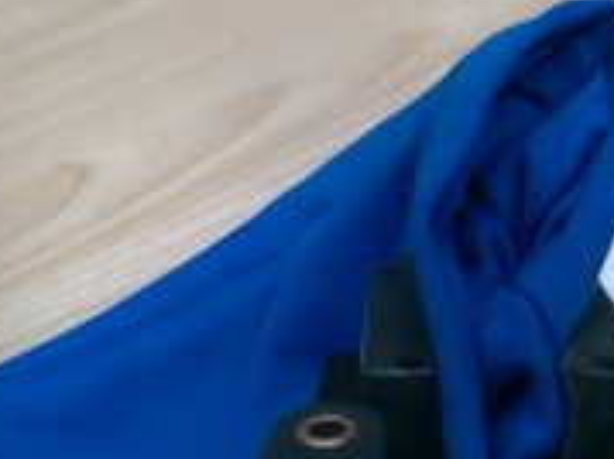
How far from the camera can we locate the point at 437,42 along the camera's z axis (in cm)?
18.0

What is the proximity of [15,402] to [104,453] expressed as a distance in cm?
2.3

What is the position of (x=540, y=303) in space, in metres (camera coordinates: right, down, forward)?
(0.028, 0.009, 0.086)

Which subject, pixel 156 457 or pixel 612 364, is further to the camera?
pixel 156 457

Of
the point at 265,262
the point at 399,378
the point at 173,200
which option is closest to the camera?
the point at 399,378

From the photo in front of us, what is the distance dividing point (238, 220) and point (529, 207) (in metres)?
0.082

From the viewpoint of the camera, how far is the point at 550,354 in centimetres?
8.1

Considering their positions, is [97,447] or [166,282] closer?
[97,447]

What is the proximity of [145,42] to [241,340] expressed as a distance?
0.097m

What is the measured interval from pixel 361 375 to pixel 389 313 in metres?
0.014

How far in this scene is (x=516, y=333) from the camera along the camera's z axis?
0.084 metres

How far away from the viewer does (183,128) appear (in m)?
0.183

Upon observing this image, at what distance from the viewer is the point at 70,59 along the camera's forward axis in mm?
205

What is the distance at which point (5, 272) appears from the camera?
17.3cm

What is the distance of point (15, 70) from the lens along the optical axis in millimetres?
207

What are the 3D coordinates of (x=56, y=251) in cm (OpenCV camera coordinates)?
(-5.4, 0.5, 17.3)

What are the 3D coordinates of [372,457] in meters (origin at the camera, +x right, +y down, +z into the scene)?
(0.006, 0.021, 0.067)

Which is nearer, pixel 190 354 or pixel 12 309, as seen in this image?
pixel 190 354

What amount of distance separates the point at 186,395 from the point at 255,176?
0.056 metres

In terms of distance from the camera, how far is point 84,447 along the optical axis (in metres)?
0.132

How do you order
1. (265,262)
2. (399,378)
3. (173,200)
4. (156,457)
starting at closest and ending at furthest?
(399,378)
(156,457)
(265,262)
(173,200)

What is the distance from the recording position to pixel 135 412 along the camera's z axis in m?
0.135
